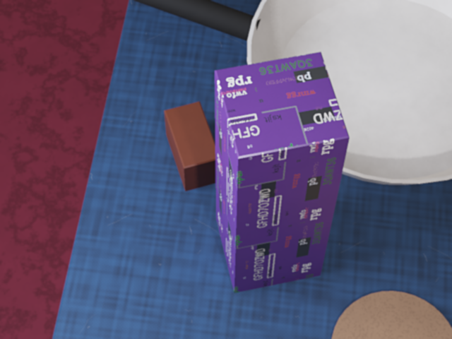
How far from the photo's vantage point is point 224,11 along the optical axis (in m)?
0.813

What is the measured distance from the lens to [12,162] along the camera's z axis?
182.5 centimetres

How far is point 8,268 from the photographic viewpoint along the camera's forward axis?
67.63 inches

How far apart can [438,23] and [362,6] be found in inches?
2.68

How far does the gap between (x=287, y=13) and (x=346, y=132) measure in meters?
0.292

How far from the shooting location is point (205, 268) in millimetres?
751

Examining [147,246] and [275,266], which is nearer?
[275,266]

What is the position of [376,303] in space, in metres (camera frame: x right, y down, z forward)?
(0.112, 0.099, 0.733)

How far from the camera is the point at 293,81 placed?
0.596 meters

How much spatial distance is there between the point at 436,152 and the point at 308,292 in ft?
0.530

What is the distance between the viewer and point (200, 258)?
0.755 m

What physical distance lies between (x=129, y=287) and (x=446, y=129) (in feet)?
0.946

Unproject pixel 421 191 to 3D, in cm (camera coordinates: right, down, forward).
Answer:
(15.5, 1.8, 78.5)

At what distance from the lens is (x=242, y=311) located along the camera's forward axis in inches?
28.87

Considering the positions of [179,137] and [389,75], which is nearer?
[179,137]

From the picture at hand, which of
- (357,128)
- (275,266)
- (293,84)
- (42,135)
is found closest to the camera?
(293,84)

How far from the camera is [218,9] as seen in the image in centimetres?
81.3
